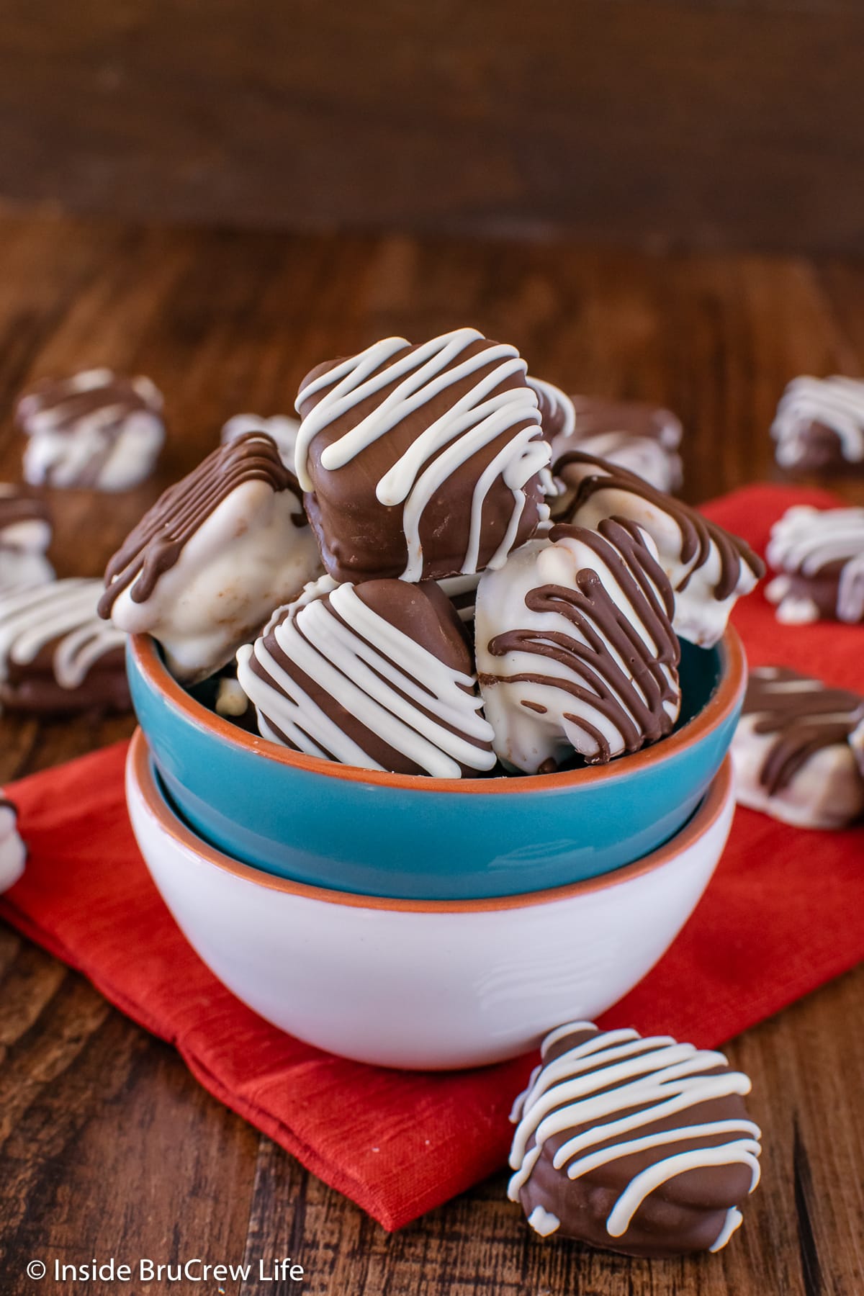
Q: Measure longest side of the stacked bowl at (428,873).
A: 4.3in
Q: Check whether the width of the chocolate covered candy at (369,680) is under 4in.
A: yes
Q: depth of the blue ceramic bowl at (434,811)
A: 15.2in
